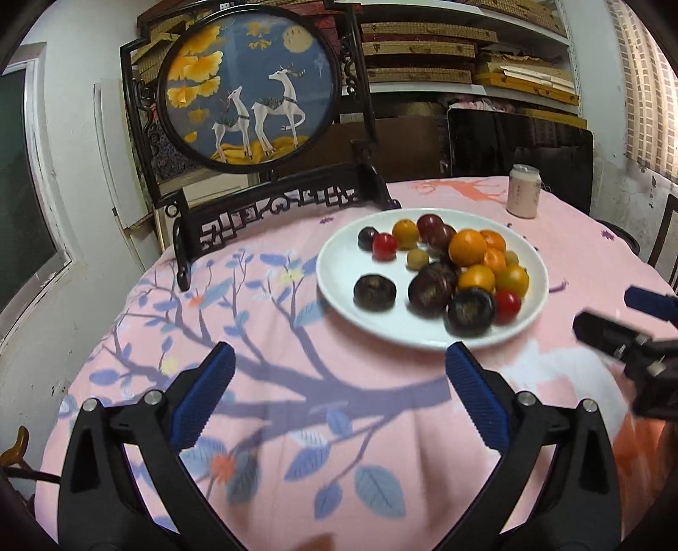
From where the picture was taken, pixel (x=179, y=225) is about 13.8 inches away.
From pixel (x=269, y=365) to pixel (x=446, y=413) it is 6.0 inches.
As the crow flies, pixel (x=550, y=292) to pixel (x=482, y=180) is 17.2 inches.
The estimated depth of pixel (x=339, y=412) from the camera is 6.6 inches.
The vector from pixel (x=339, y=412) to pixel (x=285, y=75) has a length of 17.9 inches.
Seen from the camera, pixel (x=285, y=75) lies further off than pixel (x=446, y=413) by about 7.0 inches.
